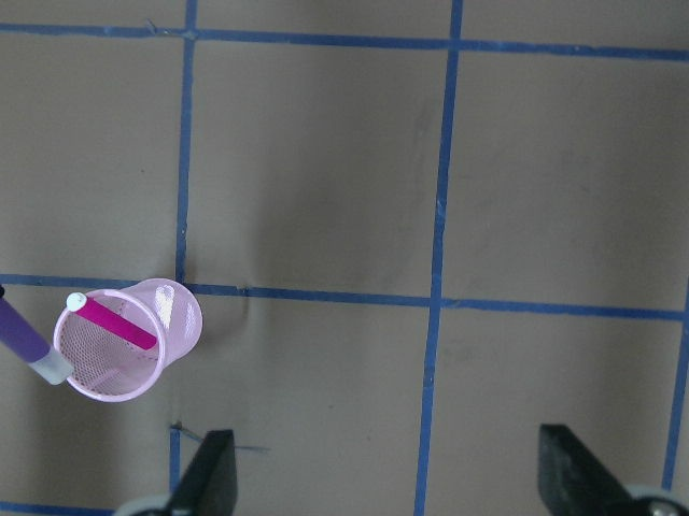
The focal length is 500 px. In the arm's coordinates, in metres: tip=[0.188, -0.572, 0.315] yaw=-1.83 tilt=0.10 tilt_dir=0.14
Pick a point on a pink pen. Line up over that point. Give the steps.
Pink pen: pixel (80, 303)
Spot straight below the gripper: (374, 312)
Gap right in the picture ≈ -0.217 m
Gap up in the picture ≈ 0.025 m
Picture right, in the arm's axes = (cos(yaw), sin(yaw)) = (cos(-1.83), sin(-1.83)) = (-0.256, -0.967)
Picture up, in the arm's axes = (-sin(yaw), cos(yaw)) = (0.967, -0.256)
Move = gap right × picture right + gap up × picture up = -0.217 × (-0.256, -0.967) + 0.025 × (0.967, -0.256) = (0.080, 0.203) m
Goal = tip + move = (0.188, -0.572) + (0.080, 0.203) = (0.268, -0.369) m
Length of the move = √(0.080² + 0.203²) = 0.218 m
Lined up before the move (within 0.02 m)? 0.218 ≥ 0.02, so no
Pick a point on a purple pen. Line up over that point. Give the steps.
Purple pen: pixel (19, 338)
Spot straight below the gripper: (374, 312)
Gap right in the picture ≈ -0.214 m
Gap up in the picture ≈ 0.012 m (as if seen from straight overhead; perspective puts the point's pixel below the landing spot)
Picture right, in the arm's axes = (cos(yaw), sin(yaw)) = (cos(-1.83), sin(-1.83)) = (-0.256, -0.967)
Picture up, in the arm's axes = (-sin(yaw), cos(yaw)) = (0.967, -0.256)
Move = gap right × picture right + gap up × picture up = -0.214 × (-0.256, -0.967) + 0.012 × (0.967, -0.256) = (0.066, 0.204) m
Goal = tip + move = (0.188, -0.572) + (0.066, 0.204) = (0.254, -0.368) m
Length of the move = √(0.066² + 0.204²) = 0.214 m
Lined up before the move (within 0.02 m)? 0.214 ≥ 0.02, so no
